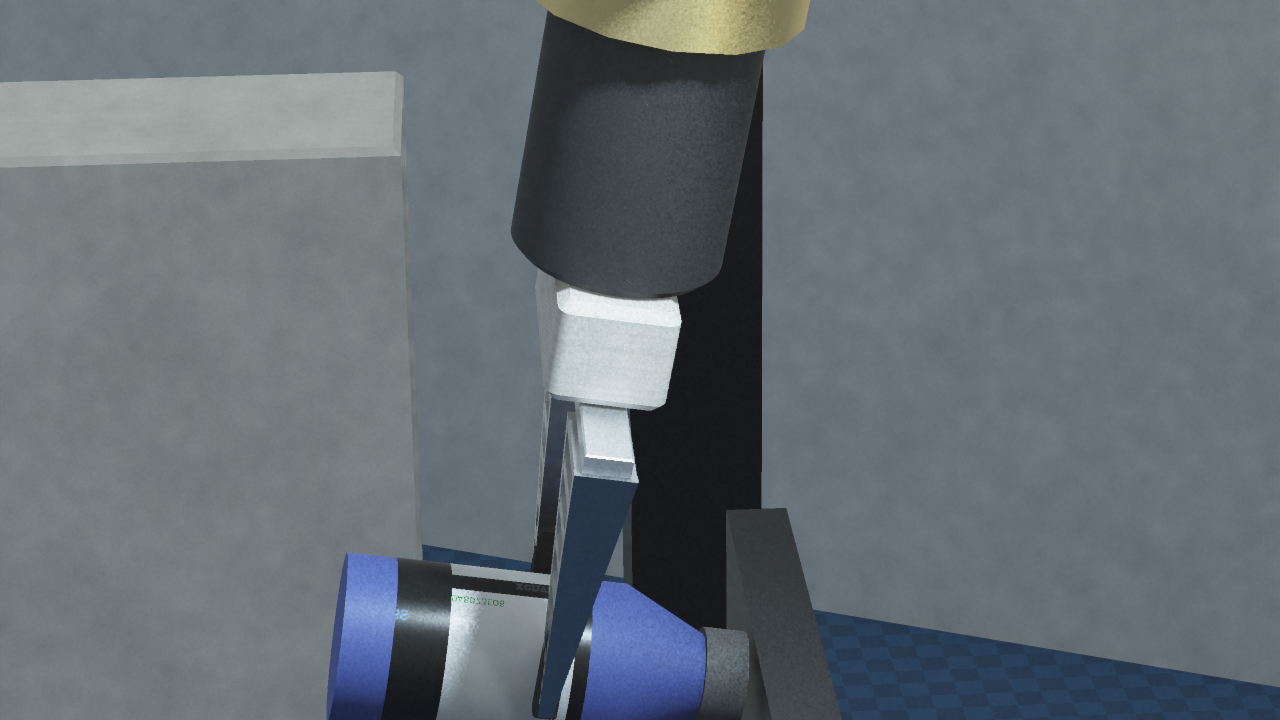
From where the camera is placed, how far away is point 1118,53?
274.1 cm

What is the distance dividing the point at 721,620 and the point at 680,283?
34.59 inches

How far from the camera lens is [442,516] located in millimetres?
3188

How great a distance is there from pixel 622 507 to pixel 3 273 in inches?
29.82

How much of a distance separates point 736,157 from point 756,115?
76.8cm

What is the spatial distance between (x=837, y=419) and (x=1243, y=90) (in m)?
0.517

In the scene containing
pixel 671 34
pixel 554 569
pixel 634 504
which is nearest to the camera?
pixel 671 34

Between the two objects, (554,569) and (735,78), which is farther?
(554,569)

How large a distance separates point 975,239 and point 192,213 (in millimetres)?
1425

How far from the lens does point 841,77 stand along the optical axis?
9.354ft

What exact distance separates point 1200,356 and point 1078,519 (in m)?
0.207

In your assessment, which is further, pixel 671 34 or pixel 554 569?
pixel 554 569

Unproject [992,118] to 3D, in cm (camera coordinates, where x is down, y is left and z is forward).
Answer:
(-21.8, -31.8, 280.8)

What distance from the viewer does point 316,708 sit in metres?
1.633

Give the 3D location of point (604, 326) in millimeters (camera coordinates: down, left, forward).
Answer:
(-9, 10, 853)

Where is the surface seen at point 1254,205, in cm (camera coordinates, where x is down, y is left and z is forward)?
(-13.6, -54.0, 274.0)

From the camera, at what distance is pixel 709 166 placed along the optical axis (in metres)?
0.845

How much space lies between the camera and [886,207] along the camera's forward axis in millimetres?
2878

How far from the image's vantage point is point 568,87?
837 millimetres

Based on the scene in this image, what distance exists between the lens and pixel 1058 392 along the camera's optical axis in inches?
113.16

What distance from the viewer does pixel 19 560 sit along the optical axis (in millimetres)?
1592

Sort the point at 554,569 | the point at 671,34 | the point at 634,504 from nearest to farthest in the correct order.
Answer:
the point at 671,34 < the point at 554,569 < the point at 634,504

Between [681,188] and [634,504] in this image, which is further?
[634,504]
